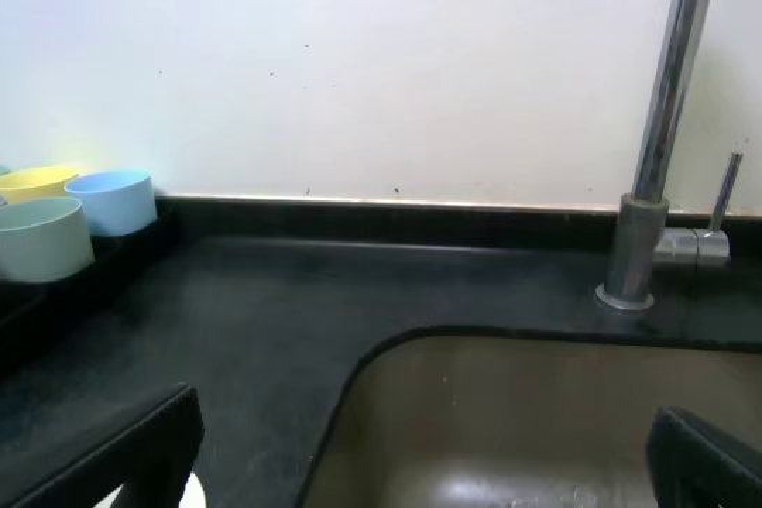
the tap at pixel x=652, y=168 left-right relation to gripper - Right.
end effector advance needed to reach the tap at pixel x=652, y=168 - 11.1 inches.
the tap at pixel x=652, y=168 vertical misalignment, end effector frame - 1.2 inches down.
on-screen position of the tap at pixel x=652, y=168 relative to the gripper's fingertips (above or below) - Above.
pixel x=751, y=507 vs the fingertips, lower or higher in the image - Lower.
